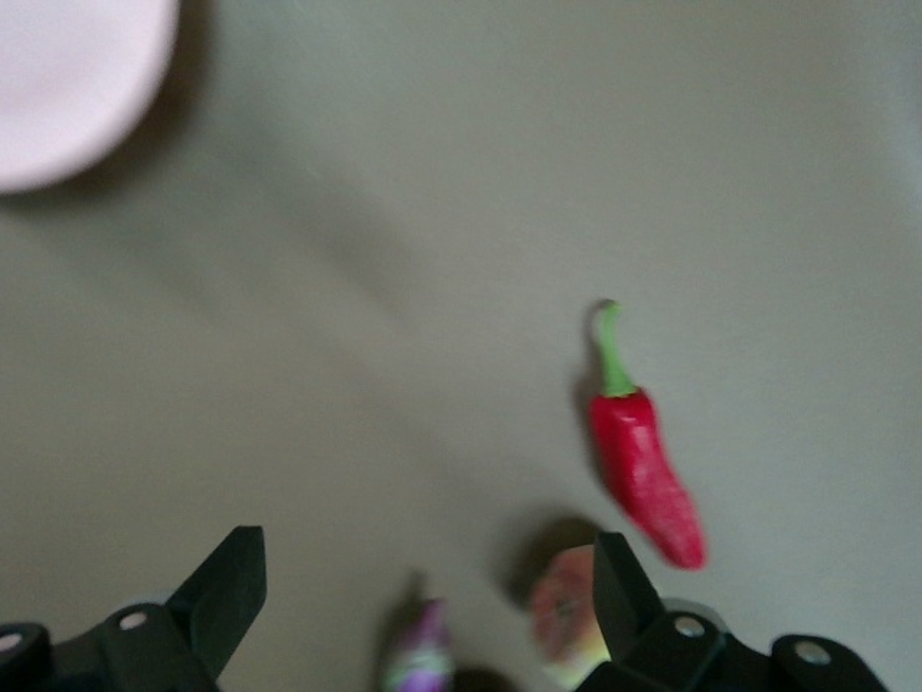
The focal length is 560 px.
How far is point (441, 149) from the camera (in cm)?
28.6
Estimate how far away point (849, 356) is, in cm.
33.5
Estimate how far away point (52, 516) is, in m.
0.318
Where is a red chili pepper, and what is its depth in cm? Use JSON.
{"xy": [641, 479], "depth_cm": 31.8}
